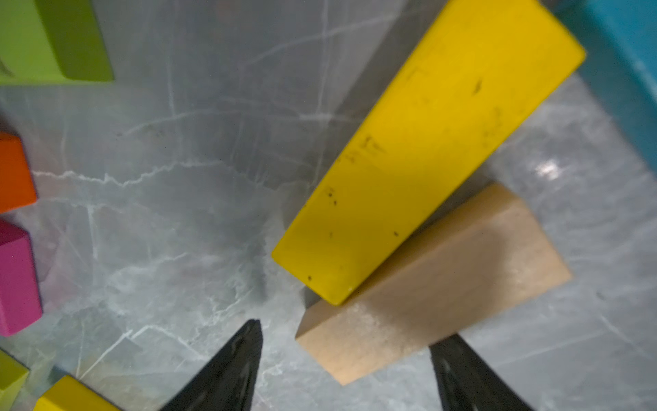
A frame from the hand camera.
Give the up/down error between the gripper's forward axis and the long yellow block @ column 496, row 53, measured in the wrist camera view.
[a] down: 93mm [b] up: 93mm
-> b
How far do I need to slide sideways to line up with the plain wood block @ column 482, row 261?
[a] right: 44mm [b] left: 44mm
-> a
Work out whether, in its camera frame, the gripper shifts up or down to point straight at the plain wood block @ column 482, row 261.
[a] up [b] down
-> a
Before grasping the long yellow block @ column 496, row 53, should you move the gripper right?
[a] No [b] Yes
-> b
